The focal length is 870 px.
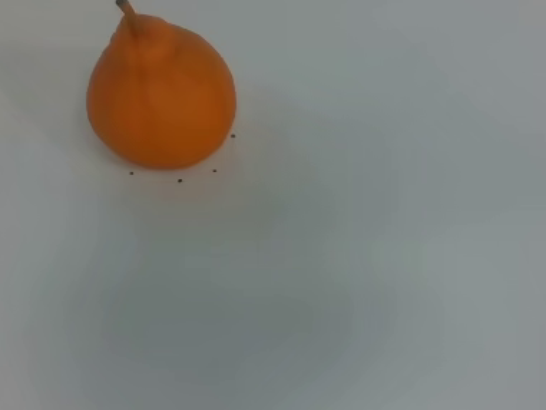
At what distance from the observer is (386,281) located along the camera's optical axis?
0.435m

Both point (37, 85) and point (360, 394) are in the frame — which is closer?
point (360, 394)

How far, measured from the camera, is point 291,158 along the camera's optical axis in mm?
489

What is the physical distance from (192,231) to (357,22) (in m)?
0.205

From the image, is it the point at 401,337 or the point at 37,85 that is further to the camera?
the point at 37,85

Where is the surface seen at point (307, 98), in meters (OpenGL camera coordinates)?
(0.020, 0.064, -0.523)

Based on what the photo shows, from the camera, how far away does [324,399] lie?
15.35 inches

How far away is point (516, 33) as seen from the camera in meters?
0.572

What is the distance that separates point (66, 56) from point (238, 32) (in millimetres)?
110

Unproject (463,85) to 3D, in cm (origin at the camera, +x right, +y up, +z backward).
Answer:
(11.5, 7.2, -53.5)

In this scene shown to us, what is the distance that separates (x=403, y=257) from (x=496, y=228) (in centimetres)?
5.5

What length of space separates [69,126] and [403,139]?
0.191m

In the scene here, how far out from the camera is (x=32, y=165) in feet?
1.562

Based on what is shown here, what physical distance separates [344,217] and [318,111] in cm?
8.3

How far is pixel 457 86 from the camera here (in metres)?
0.535

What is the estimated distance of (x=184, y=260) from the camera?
1.436 ft

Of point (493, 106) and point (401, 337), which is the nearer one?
point (401, 337)

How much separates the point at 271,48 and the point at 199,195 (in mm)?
133

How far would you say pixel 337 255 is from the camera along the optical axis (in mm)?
444

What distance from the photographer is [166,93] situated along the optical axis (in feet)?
1.375

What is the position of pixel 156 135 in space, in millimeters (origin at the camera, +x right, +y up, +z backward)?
(-57, 34, -429)
